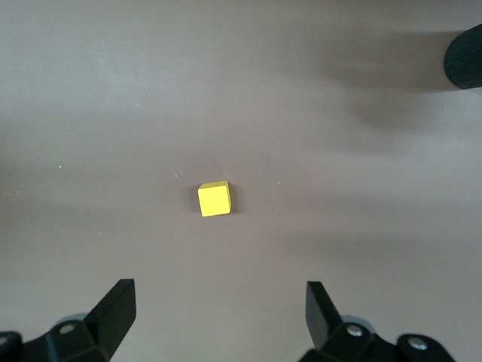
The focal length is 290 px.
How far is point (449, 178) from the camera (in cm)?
52.9
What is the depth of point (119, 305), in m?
0.130
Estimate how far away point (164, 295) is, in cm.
59.2
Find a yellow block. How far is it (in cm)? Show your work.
Position in the image: (215, 200)
Endpoints: (200, 201), (229, 196)
Size in the image = √((229 − 200)² + (201 − 196)²) = 29 px
Real size ≈ 5.1 cm
Distance = focal length × real size / size in the image = 290 × 5.1 / 29 = 51.0 cm
